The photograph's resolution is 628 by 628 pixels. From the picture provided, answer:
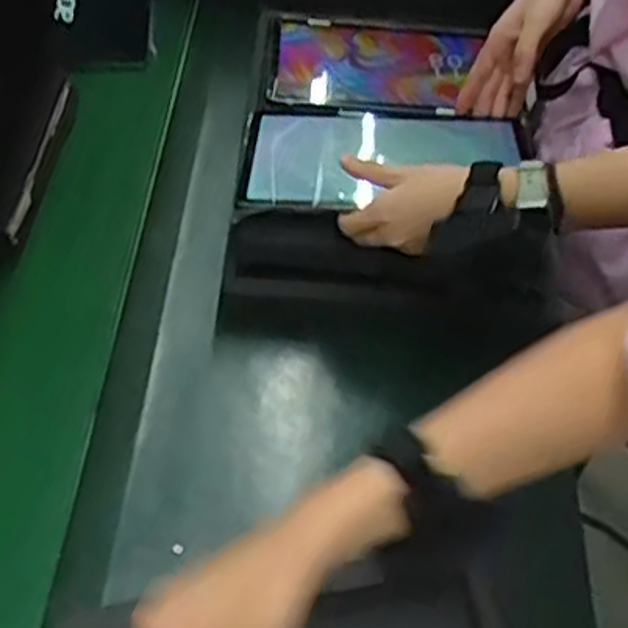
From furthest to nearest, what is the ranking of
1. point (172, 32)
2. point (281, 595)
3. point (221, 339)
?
point (172, 32) > point (221, 339) > point (281, 595)

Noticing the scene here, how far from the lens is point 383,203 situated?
0.685 m

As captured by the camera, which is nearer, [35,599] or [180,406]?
[35,599]

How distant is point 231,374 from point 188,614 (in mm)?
336

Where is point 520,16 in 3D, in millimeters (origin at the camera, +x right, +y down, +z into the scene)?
(186, -268, 798)

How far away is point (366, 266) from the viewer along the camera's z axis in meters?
0.744

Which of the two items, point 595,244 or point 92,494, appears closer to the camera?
point 92,494

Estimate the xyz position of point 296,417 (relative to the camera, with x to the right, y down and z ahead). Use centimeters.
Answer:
(-1.5, 8.6, 72.0)

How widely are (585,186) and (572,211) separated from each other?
20mm

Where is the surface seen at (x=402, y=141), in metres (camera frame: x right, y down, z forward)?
(0.083, -0.163, 0.831)

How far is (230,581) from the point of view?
416 mm

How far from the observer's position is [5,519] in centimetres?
63.7

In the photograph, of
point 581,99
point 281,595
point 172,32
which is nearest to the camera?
point 281,595

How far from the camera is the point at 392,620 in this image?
0.576 metres

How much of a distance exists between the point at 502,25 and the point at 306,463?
1.413 ft

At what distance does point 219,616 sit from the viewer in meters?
0.416

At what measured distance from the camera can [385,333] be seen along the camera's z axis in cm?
77.2

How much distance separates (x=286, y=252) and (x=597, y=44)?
0.305 metres

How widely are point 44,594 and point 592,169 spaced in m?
0.493

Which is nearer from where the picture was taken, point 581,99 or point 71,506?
point 71,506

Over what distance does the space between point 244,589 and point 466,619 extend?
0.226 m

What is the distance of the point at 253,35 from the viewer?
105.2 cm

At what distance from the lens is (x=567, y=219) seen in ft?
2.129
